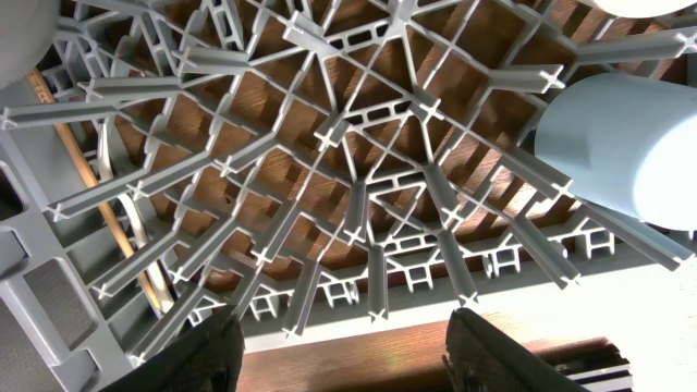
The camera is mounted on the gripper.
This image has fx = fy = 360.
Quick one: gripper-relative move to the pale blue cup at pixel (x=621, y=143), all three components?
12.5 cm right, 2.7 cm up, 8.4 cm forward.
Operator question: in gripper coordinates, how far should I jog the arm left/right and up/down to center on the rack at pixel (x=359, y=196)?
0.9 cm right, 2.5 cm down.
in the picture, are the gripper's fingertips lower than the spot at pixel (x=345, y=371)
No.
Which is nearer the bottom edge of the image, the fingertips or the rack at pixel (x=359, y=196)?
The fingertips.
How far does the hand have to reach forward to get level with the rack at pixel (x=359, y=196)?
Roughly 13.7 cm.
